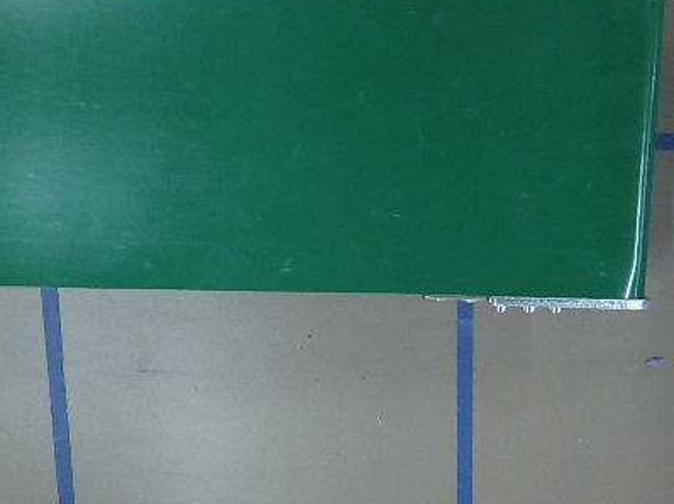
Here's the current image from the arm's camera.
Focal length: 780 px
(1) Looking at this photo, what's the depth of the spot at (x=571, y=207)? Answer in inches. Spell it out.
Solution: fifteen inches
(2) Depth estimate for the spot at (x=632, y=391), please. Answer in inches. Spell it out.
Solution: eighteen inches
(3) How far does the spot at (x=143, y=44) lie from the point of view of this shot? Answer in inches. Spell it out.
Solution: fifteen inches
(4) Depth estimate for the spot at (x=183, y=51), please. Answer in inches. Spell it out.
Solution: fifteen inches
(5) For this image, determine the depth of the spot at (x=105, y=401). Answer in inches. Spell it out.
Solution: nineteen inches
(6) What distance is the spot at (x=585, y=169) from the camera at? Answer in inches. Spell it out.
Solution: fifteen inches
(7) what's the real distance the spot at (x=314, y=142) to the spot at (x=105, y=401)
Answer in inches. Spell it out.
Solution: eight inches
